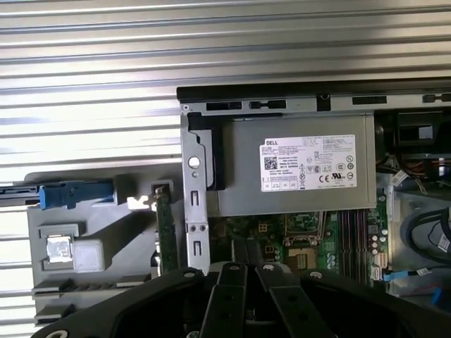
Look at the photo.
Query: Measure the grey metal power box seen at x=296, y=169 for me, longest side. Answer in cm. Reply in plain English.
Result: The longest measurement of the grey metal power box seen at x=296, y=169 is around 12 cm.
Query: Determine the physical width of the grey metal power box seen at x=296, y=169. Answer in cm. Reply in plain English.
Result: The grey metal power box seen at x=296, y=169 is roughly 7 cm across.
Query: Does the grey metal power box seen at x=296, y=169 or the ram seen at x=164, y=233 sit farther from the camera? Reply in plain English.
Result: Out of the grey metal power box seen at x=296, y=169 and the ram seen at x=164, y=233, the one further from the camera is the ram.
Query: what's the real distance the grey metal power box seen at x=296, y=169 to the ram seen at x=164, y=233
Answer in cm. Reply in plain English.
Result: Going straight from the grey metal power box seen at x=296, y=169 to the ram seen at x=164, y=233 covers 17 cm.
